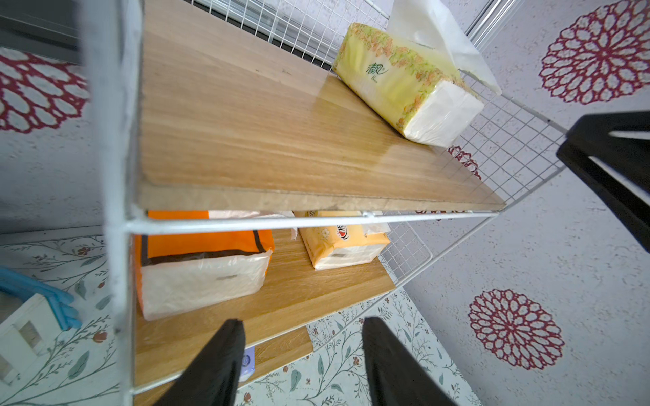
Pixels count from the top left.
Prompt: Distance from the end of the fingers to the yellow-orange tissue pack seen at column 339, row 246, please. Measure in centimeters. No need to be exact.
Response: 16

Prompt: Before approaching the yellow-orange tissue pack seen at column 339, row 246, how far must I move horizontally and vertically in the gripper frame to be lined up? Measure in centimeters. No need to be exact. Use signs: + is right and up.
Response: [3, -7]

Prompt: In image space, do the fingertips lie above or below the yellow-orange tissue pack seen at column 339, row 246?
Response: below

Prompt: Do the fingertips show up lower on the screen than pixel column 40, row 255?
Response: yes

